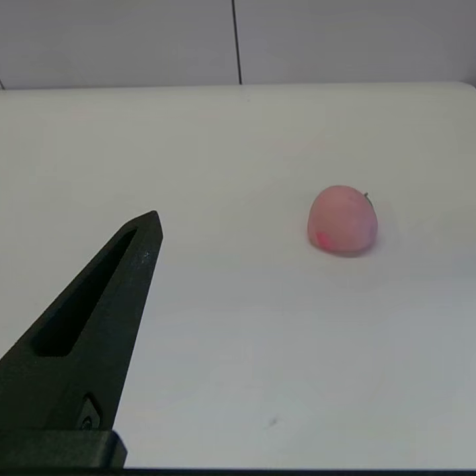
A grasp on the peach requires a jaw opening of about 64 mm.
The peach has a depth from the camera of 378 mm.
